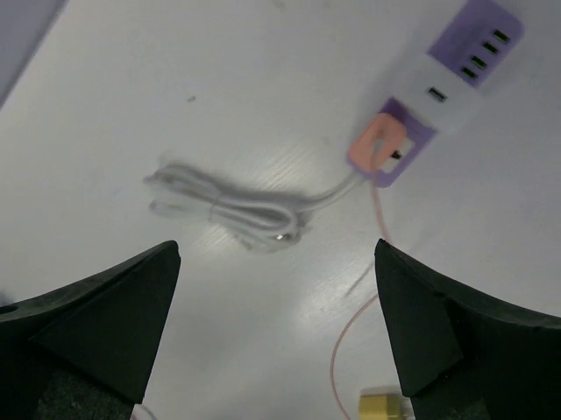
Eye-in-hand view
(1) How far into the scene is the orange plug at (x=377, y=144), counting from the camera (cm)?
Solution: Close to 24.5 cm.
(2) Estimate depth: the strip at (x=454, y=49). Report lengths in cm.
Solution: About 26.4 cm.
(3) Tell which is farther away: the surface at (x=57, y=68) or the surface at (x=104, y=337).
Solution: The surface at (x=57, y=68) is deeper.
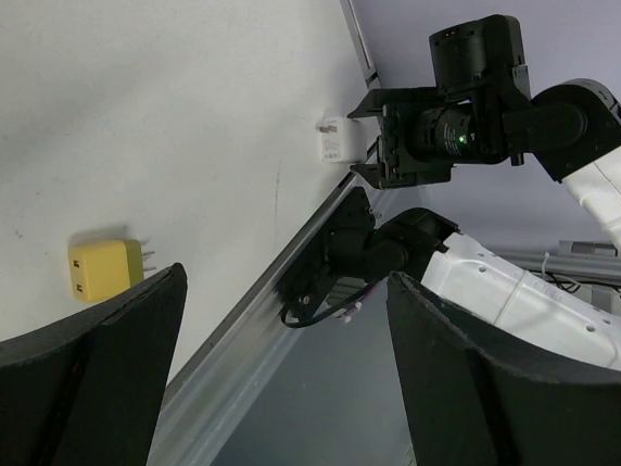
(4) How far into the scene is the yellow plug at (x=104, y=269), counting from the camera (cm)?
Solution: Close to 30.4 cm.
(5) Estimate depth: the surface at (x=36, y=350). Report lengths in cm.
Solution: About 7.6 cm.
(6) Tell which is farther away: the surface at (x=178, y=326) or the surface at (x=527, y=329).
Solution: The surface at (x=527, y=329) is deeper.
